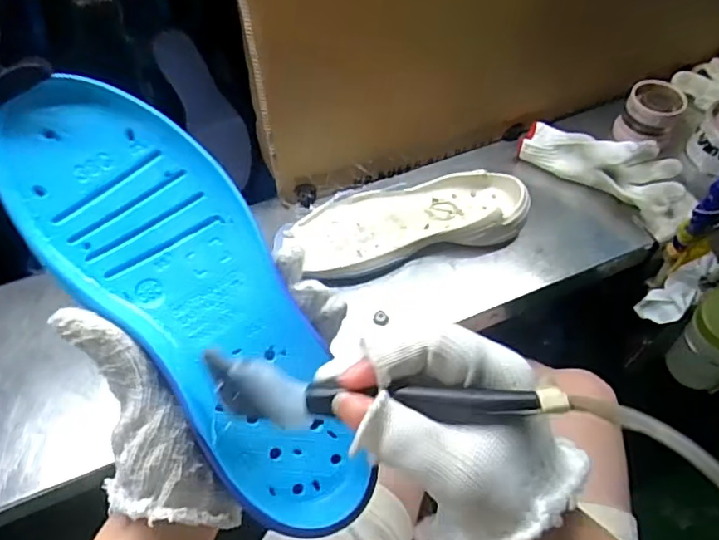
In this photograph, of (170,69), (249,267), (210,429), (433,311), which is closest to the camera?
(210,429)

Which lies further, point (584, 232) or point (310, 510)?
point (584, 232)

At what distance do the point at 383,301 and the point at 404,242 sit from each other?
0.232 ft

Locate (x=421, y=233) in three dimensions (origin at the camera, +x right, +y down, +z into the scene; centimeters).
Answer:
(6.9, -4.1, 64.2)

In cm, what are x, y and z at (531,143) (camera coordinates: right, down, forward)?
(21.4, -15.7, 70.9)

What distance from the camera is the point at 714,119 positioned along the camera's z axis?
69.6 cm

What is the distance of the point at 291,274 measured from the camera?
12.22 inches

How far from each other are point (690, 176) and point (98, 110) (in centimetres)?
72.7

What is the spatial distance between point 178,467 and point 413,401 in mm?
125

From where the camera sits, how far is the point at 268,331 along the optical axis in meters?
0.304

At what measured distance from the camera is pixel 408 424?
0.767 ft

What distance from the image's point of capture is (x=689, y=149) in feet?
2.404

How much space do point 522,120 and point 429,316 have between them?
0.314 m

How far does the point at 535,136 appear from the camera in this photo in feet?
2.423

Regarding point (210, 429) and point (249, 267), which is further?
point (249, 267)

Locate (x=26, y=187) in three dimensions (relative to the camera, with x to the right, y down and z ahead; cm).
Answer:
(-16.4, -4.1, 28.1)

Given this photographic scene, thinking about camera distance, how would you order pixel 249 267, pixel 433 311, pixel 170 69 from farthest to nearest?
pixel 170 69, pixel 433 311, pixel 249 267

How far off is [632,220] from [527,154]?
0.149 metres

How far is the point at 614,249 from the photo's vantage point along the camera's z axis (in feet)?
2.145

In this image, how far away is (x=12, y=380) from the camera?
561mm

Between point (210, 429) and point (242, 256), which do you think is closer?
point (210, 429)

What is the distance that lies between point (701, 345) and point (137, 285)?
0.644 meters

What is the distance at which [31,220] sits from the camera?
0.280m
